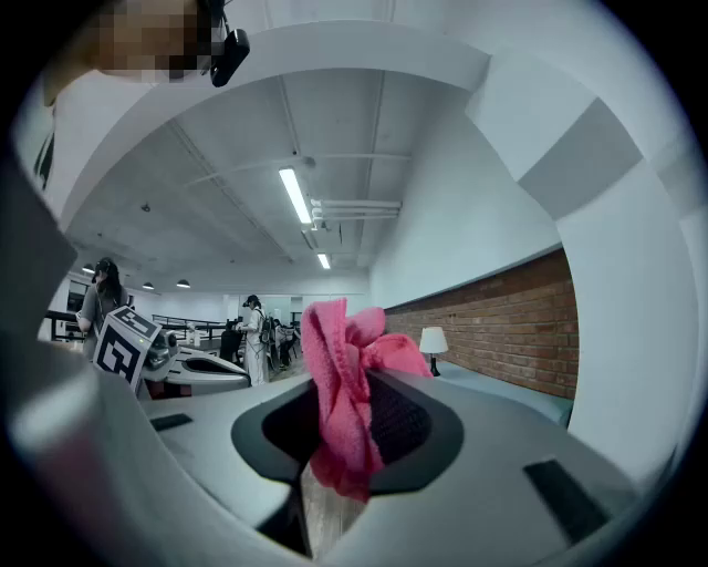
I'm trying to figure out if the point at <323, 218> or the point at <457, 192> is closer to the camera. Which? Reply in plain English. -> The point at <457, 192> is closer.
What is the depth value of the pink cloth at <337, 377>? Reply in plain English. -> 0.093 m from the camera.
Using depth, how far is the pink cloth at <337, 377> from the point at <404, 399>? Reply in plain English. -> ~0.042 m
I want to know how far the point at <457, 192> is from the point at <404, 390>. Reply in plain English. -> It comes to 1.335 m.
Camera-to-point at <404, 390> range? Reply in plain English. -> Maybe 0.072 m.
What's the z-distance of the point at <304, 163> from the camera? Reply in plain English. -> Roughly 1.503 m.
